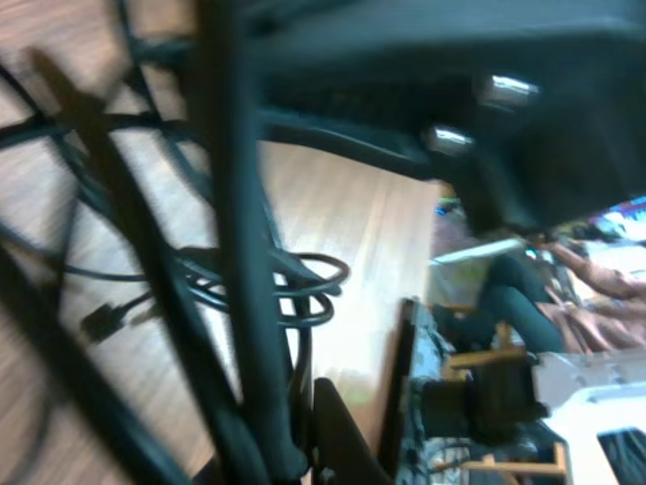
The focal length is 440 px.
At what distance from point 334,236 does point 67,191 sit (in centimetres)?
28.9

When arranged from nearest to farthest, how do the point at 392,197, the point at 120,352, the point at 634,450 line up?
the point at 120,352
the point at 392,197
the point at 634,450

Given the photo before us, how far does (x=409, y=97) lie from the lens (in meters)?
0.10

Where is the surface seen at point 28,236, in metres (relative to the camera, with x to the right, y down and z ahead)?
(-0.156, -0.003, 0.222)

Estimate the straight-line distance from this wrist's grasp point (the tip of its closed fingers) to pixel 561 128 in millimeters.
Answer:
88

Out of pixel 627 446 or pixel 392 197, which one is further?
pixel 627 446

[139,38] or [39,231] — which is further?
[139,38]

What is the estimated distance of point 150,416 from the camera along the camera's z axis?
0.26 meters

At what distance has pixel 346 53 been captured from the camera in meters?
0.08

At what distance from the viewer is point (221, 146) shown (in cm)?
7.1

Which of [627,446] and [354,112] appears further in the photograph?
[627,446]

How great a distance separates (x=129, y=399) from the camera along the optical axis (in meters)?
0.25

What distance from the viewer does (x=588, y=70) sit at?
0.281ft

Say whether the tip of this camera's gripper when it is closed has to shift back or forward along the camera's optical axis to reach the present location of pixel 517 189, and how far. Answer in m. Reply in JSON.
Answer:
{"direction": "forward", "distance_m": 0.021}

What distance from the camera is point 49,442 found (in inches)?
8.18

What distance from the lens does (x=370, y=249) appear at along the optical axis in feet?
1.80

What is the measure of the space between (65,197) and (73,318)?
70 millimetres

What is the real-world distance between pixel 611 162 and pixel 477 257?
7.900ft

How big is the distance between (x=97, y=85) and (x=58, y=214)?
0.10m

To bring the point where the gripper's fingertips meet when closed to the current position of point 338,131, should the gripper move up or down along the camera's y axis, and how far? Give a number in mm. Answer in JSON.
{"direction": "up", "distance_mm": 60}

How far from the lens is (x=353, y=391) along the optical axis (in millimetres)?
447

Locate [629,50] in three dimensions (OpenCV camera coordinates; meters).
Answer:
(0.055, -0.035, 0.081)

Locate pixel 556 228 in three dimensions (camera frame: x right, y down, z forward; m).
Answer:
(0.061, -0.004, 0.116)

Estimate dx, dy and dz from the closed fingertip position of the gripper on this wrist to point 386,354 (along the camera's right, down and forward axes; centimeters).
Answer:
(8.2, 10.0, 43.0)

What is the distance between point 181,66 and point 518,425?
44.2cm

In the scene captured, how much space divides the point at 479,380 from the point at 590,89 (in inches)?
16.16

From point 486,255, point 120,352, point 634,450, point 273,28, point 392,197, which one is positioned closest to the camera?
point 273,28
